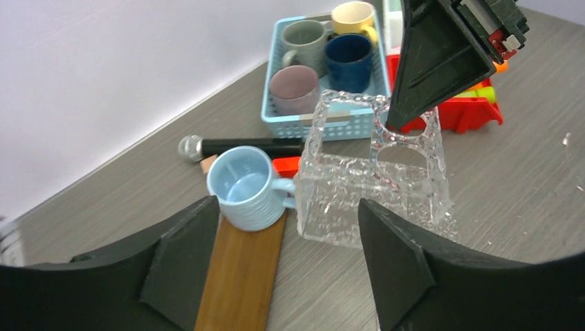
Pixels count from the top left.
1. How far into the scene is the spot at pixel (103, 54), counting from the camera?
I'd say 52.1 cm.
2. How far into the scene is the spot at pixel (314, 125), counting from the camera?
I'd say 24.2 cm.
3. How far into the scene is the spot at pixel (326, 289), counting from the camera?
I'd say 40.6 cm.
